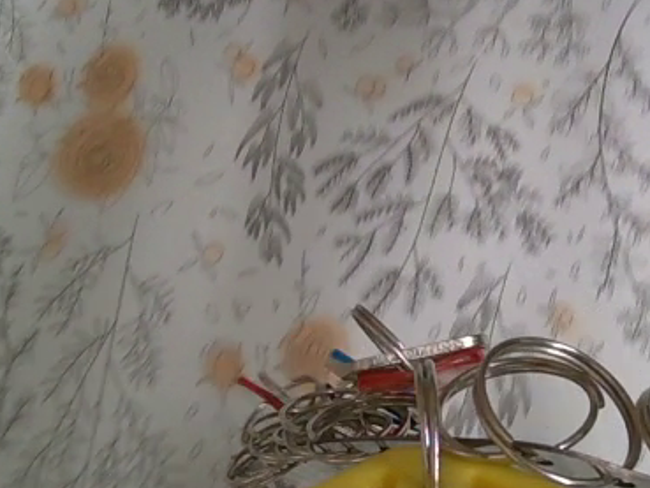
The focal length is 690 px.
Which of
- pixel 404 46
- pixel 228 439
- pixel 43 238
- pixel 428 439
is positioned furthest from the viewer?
pixel 43 238

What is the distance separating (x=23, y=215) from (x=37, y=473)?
0.115 m

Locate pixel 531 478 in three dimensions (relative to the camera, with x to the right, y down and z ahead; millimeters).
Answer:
(24, 27, 78)

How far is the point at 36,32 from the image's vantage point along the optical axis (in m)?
0.366

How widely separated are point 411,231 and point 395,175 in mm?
26

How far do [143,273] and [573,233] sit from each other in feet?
0.601

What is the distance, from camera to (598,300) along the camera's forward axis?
25.4cm

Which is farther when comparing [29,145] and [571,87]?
[29,145]

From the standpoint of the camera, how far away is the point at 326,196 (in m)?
0.297

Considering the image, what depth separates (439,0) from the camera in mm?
309

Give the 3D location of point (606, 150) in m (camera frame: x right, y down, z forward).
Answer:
(0.116, -0.038, 0.269)

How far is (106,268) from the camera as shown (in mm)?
316

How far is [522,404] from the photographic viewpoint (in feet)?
0.825

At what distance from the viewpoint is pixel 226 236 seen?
0.305m

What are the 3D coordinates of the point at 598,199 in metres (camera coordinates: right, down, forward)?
(0.110, -0.018, 0.264)

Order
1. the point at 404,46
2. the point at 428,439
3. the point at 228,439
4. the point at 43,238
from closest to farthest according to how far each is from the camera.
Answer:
the point at 428,439 → the point at 228,439 → the point at 404,46 → the point at 43,238

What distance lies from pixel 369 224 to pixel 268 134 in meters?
0.065

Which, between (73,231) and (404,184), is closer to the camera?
(404,184)

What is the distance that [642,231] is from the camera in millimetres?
256

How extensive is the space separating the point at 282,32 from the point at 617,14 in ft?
0.503

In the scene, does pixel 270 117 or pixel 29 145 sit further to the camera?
pixel 29 145

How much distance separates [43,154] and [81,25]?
0.230ft

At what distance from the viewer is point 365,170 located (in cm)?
29.6
